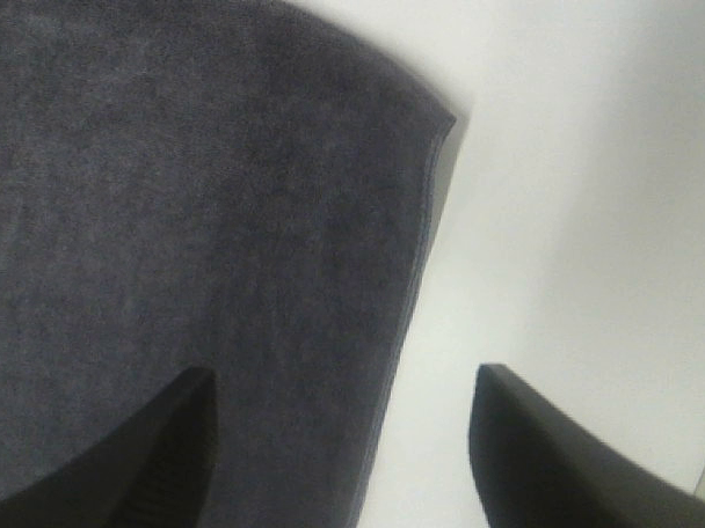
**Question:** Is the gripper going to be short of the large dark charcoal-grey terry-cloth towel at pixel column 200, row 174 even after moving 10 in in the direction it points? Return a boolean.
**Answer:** False

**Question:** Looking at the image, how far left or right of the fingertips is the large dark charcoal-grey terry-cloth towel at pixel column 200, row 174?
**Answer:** Left by 6.7 cm

